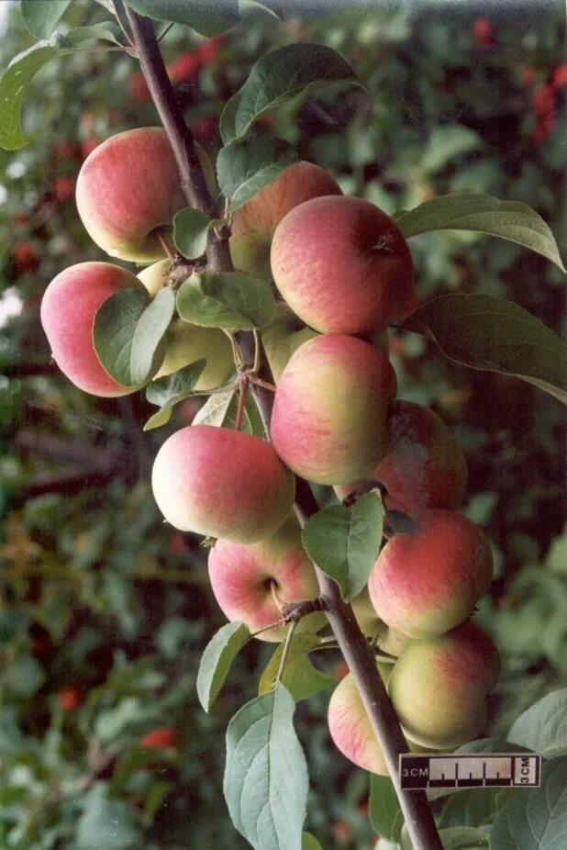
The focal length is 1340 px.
Question: Check whether the width of the yellow-green apple @ (332,409) is under 3 inches.
Answer: Yes

Question: So how far away from us is the apple cluster @ (307,430) in this picture? Measure in inches. Number only.
Answer: 18.1

Question: What is the true length of the apple cluster @ (307,430), not its size in pixels? Measure in inches. Number only.
Answer: 10.1

